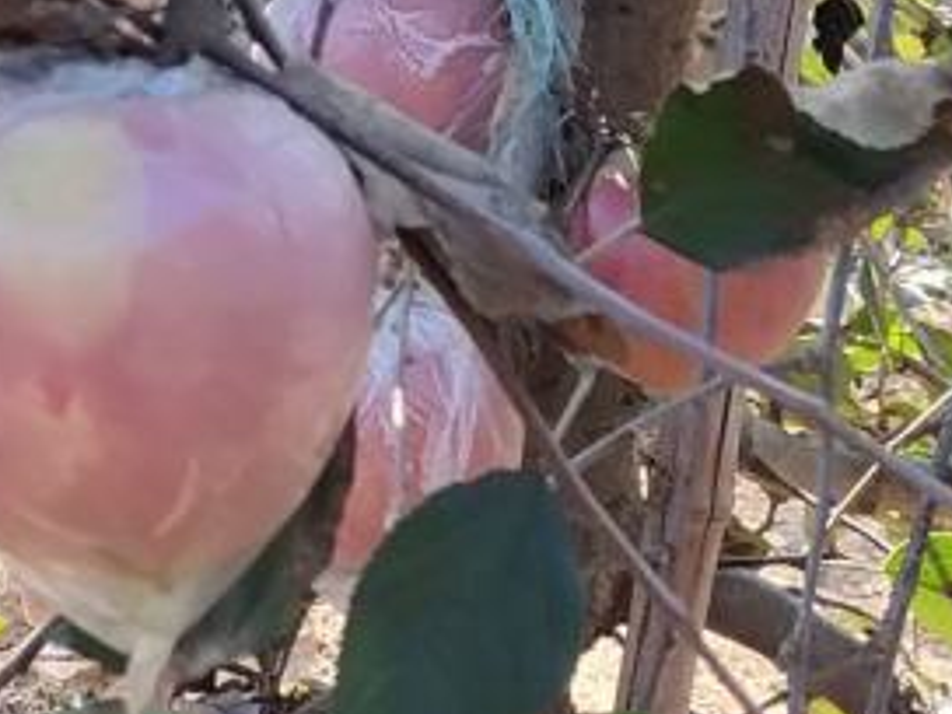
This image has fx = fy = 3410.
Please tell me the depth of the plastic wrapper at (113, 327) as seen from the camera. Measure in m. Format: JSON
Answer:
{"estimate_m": 0.489}
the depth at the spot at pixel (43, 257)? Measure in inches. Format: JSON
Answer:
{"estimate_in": 19.2}
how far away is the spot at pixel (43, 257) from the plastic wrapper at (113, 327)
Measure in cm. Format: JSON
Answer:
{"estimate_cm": 1.4}
